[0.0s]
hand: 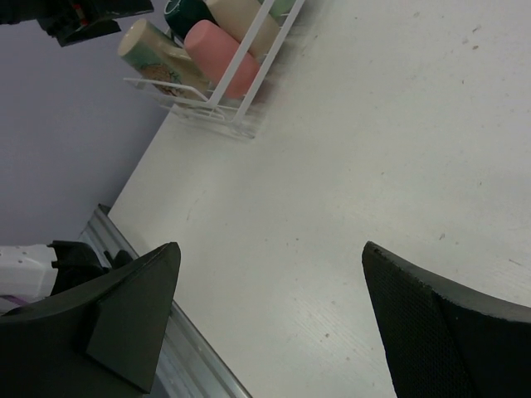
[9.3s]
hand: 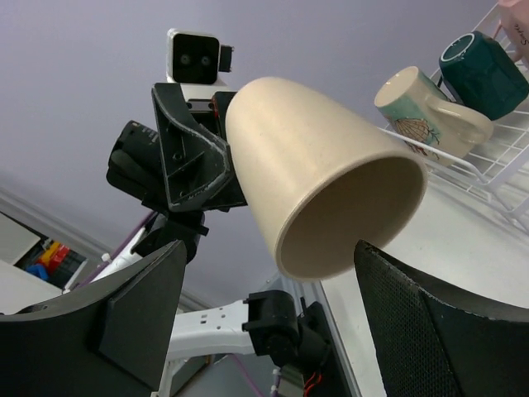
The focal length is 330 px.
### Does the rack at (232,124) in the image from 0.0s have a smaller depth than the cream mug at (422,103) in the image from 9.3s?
no

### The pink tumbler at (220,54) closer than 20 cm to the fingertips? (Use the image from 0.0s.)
no

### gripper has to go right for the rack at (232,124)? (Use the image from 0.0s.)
no

